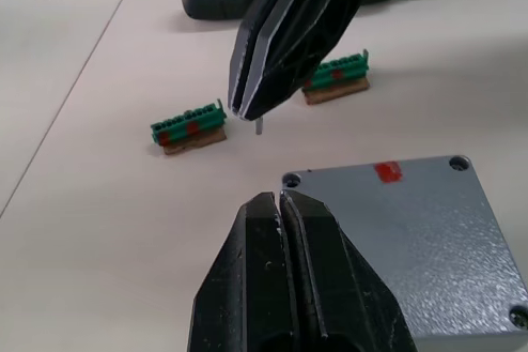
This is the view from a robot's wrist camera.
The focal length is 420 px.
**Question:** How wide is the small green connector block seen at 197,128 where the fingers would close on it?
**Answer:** 23 mm

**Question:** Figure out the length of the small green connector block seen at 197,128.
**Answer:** 49 mm

